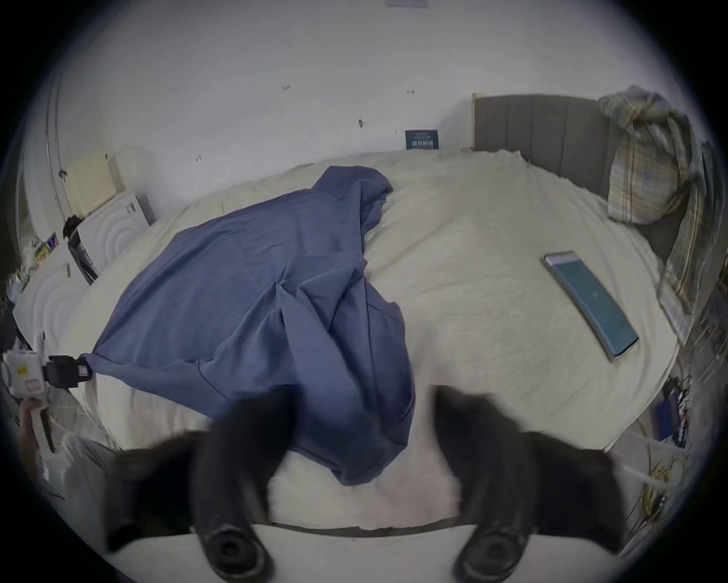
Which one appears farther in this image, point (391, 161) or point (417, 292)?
point (391, 161)

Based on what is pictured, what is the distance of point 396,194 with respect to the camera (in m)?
0.396

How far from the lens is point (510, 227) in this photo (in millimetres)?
268

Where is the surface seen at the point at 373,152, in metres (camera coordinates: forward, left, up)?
(0.926, -0.047, 0.685)

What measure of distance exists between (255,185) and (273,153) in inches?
15.22

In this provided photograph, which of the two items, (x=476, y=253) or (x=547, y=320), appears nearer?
(x=547, y=320)

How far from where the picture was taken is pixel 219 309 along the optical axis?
0.230 meters

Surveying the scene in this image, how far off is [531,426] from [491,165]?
67.4cm

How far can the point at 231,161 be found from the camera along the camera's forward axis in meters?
0.939

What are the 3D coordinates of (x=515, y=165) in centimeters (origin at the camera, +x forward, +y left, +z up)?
(48.0, -46.4, 38.7)

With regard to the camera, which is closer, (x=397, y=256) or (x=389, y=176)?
(x=397, y=256)

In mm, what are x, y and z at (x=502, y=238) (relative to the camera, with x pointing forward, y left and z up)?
(254, -193, 74)

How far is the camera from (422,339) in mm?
173

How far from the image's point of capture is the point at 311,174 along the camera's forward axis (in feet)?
2.259

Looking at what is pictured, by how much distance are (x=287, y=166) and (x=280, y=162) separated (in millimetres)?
50

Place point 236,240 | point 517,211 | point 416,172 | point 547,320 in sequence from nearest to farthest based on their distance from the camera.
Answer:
1. point 547,320
2. point 517,211
3. point 236,240
4. point 416,172

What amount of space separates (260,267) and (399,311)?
0.650 feet

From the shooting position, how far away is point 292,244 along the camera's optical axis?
11.65 inches

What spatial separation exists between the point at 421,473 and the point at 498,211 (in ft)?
1.211

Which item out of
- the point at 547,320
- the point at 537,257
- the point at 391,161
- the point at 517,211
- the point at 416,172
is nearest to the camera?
the point at 547,320

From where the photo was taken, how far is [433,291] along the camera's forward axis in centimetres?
20.8

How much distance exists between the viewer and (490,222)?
28.1 centimetres

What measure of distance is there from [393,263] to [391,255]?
17 millimetres
